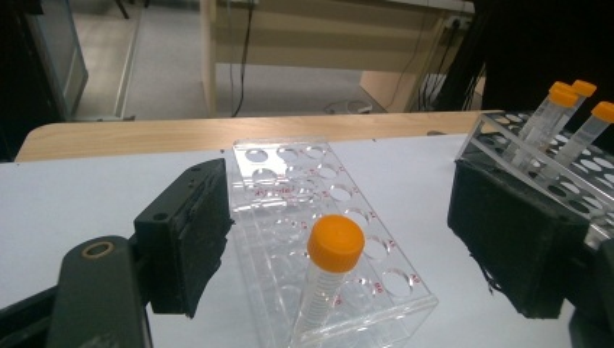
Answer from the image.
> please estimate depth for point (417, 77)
175.9 cm.
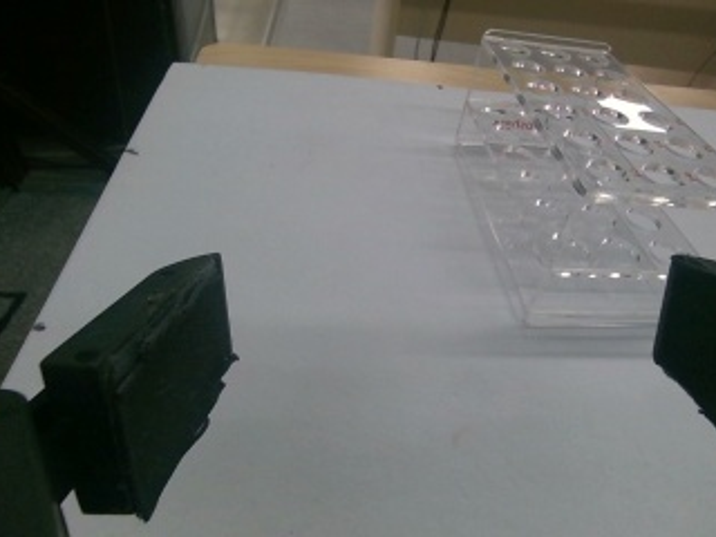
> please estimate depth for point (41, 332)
18.9 cm.
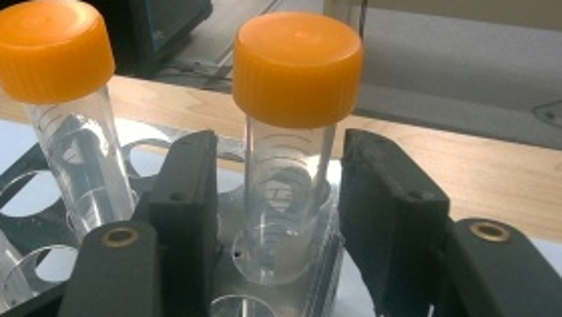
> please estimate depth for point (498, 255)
6.8 cm.
